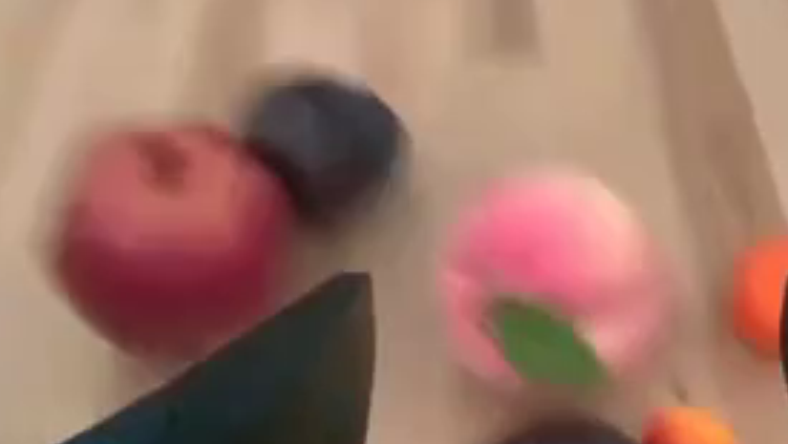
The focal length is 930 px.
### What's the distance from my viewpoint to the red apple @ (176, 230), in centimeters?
Roughly 29.1 cm

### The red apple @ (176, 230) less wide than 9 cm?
Yes

